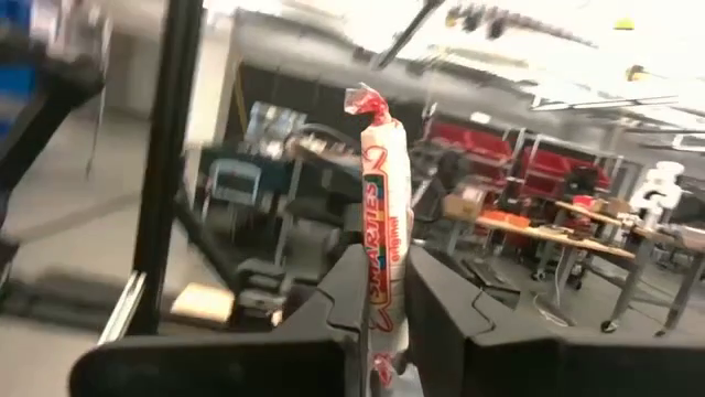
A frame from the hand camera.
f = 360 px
- How much depth separates the spot at pixel [251, 159] from the spot at pixel [553, 21]?
- 4.3 ft
- How much depth separates the spot at pixel [474, 297] from the spot at pixel [663, 217]?
- 9.5 ft
- How much depth separates the spot at pixel [90, 213] from the spot at pixel [538, 174]?
- 4.2 ft
- What's the straight distance from the spot at pixel [251, 159] over to the spot at pixel [474, 297]?
- 8.1 ft
- how far away is the spot at pixel [553, 21] from the spot at pixel [396, 152]
- 15.1 ft
- Say the depth of the spot at pixel [396, 152].
- 0.3 ft
